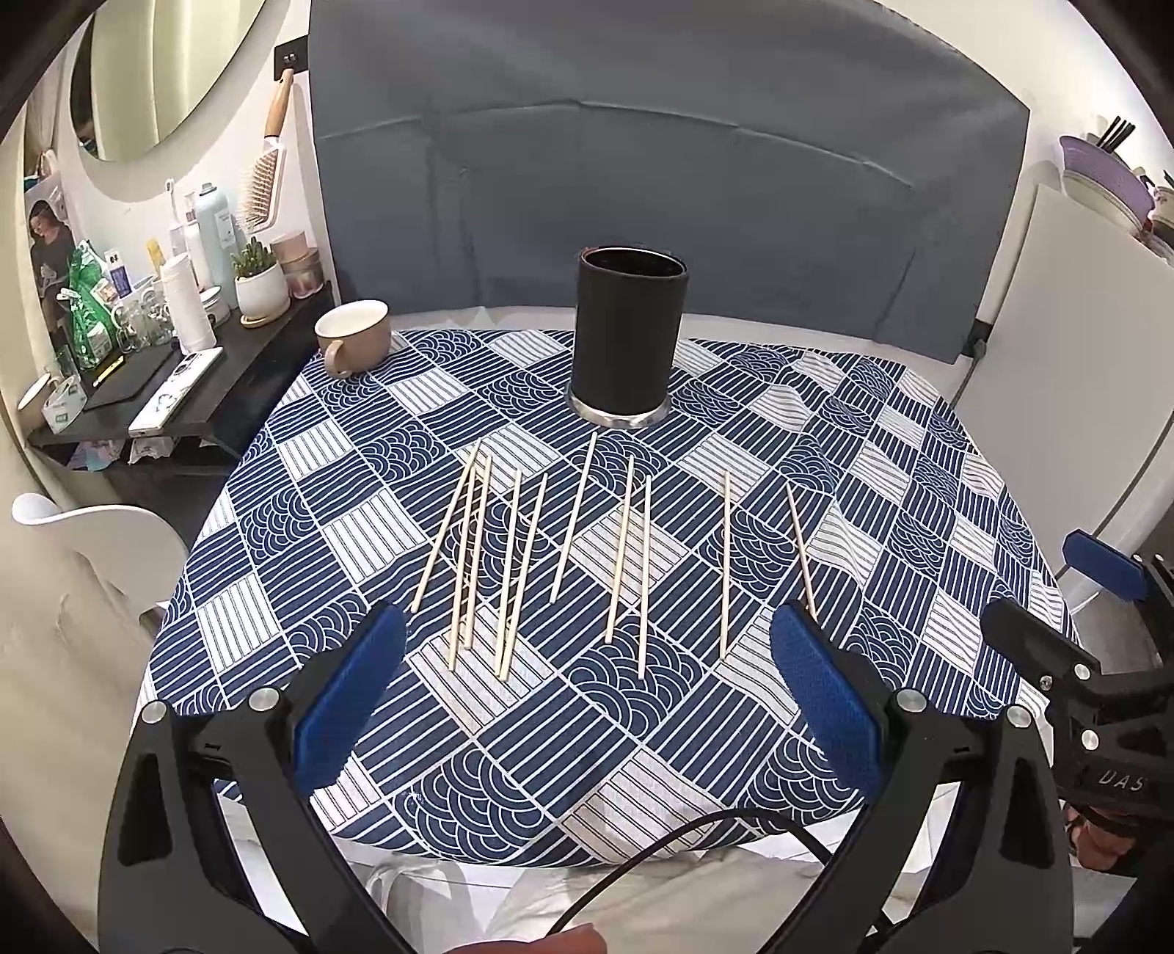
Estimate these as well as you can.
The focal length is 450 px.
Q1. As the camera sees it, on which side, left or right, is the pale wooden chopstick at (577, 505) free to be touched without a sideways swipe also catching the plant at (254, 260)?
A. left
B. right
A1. B

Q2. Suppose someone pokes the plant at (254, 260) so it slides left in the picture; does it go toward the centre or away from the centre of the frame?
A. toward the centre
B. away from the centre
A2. B

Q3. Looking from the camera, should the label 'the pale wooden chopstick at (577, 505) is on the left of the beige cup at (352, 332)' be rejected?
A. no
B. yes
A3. B

